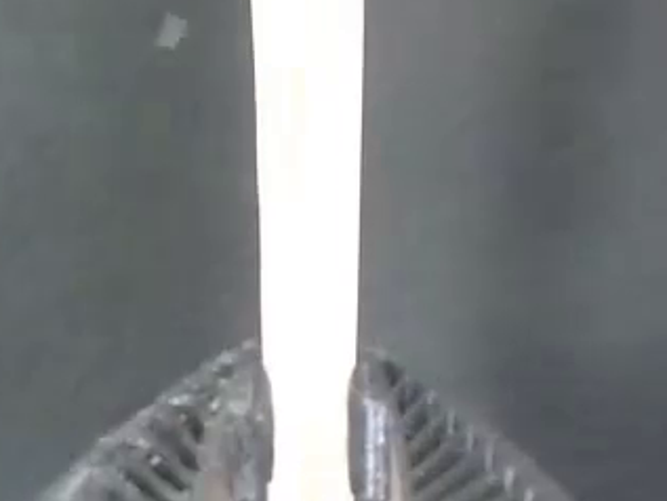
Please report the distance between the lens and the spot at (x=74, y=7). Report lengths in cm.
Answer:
18.8
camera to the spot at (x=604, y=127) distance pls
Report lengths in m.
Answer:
0.199
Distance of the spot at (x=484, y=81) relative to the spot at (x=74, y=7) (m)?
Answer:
0.083
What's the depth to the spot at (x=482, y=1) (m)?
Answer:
0.192
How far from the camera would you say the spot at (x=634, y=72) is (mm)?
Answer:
197
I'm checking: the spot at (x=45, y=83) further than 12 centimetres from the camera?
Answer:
yes
